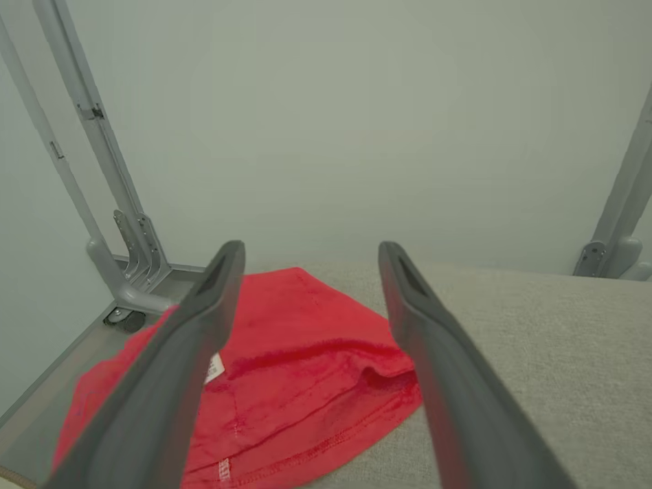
From this vantage point, how far off is the spot at (422, 444)?
A: 40.2 cm
B: 69.4 cm
C: 23.3 cm
D: 119.6 cm
C
the depth at the spot at (565, 229)?
A: 62.7 cm
B: 39.0 cm
C: 24.3 cm
A
camera to the spot at (210, 448) distance pls
A: 43.3 cm
B: 178.9 cm
C: 88.0 cm
D: 21.3 cm
D
how far away is the spot at (8, 247) from the spot at (11, 126)
A: 39.2 cm
B: 72.8 cm
C: 21.1 cm
C
For the log: distance between the spot at (565, 229) and the spot at (422, 444)?
A: 56.1 cm
B: 20.8 cm
C: 12.7 cm
D: 34.2 cm
A
What's the spatial distance between the spot at (210, 448) and the spot at (569, 194)?
A: 142.9 cm
B: 65.2 cm
B
Give me the depth of the spot at (569, 194).
A: 38.1 cm
B: 24.6 cm
C: 59.0 cm
C
Judging by depth only, is the spot at (11, 126) nearer to the viewer than the spot at (171, 382)?
A: No
B: Yes
A
